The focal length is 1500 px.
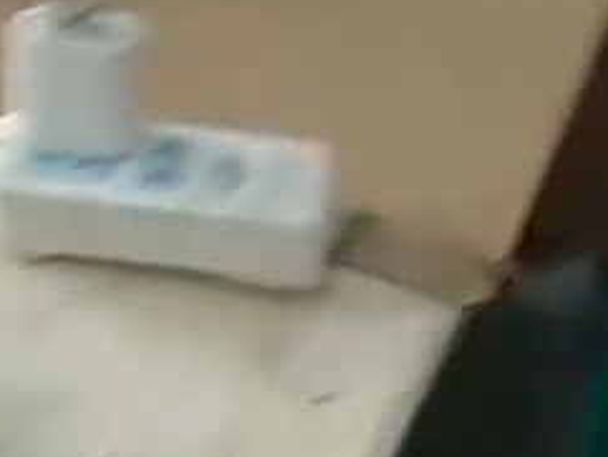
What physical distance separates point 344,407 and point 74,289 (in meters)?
0.10

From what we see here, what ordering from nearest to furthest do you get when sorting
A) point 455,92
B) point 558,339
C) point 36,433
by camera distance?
1. point 36,433
2. point 455,92
3. point 558,339

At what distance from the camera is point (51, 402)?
0.48 m

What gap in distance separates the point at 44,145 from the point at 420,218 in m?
0.18

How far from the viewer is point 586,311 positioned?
143.8 cm

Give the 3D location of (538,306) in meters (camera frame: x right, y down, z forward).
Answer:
(0.223, 0.075, 1.443)

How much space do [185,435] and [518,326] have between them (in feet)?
3.25

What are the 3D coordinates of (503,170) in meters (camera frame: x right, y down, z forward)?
(0.084, -0.024, 0.643)

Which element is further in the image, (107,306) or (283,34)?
(283,34)

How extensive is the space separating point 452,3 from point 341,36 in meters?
0.05

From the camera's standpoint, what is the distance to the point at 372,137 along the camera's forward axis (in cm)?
66.4

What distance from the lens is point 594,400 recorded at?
1433 mm

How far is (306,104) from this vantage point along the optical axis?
2.224 ft

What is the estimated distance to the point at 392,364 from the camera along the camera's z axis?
513 millimetres

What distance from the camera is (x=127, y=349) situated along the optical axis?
1.651 ft

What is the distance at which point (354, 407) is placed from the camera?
0.50 meters

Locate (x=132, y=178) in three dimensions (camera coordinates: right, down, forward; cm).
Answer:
(-6.0, -1.8, 52.3)

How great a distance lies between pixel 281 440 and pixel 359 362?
0.04 meters

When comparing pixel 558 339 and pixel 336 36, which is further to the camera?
pixel 558 339

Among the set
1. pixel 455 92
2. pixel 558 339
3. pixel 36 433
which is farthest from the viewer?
pixel 558 339

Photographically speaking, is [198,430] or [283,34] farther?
[283,34]

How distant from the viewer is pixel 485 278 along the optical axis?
1.826ft

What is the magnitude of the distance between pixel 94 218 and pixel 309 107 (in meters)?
0.18
